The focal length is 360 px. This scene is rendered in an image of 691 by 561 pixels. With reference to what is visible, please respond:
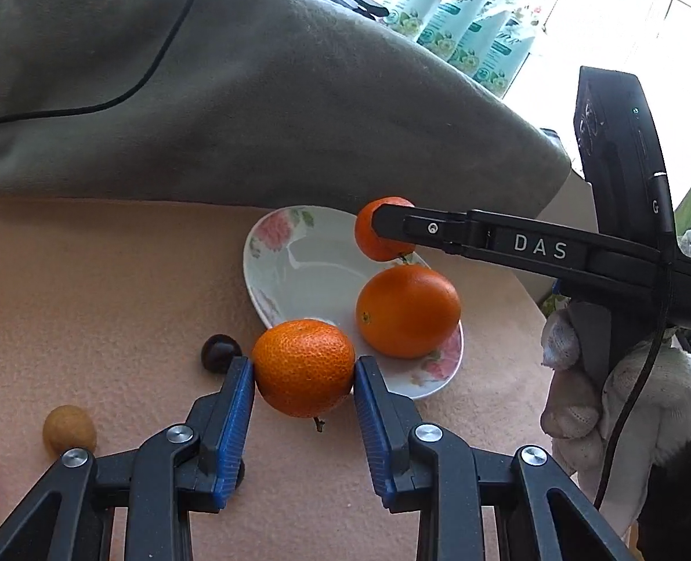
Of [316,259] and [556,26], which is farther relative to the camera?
[556,26]

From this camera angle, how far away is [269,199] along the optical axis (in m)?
0.282

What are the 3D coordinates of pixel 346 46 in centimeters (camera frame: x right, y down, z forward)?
(0.5, -15.9, 20.6)

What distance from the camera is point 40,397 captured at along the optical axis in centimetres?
12.2

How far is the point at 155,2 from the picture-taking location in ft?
0.454

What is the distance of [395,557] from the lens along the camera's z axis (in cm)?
15.0

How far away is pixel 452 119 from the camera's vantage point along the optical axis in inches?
11.47

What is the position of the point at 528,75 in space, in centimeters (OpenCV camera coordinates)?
(78.8, -83.1, 115.5)

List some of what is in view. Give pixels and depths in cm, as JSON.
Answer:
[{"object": "peach-covered bench", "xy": [78, 295], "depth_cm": 16.9}, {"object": "floral plate", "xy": [304, 260], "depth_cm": 27.6}, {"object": "mandarin", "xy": [303, 368], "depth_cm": 10.6}, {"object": "dark round fruit", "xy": [217, 351], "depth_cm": 18.1}]

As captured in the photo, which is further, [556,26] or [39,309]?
[556,26]

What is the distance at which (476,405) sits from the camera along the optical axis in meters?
0.263

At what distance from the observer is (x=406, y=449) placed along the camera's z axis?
0.072 m

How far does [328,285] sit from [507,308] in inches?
9.84

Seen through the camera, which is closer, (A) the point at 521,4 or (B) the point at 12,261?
(B) the point at 12,261

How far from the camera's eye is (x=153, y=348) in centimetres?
17.7

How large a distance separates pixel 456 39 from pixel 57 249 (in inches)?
20.77

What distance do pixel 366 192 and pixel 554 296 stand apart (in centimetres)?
64.9

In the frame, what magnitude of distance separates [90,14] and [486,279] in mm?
465
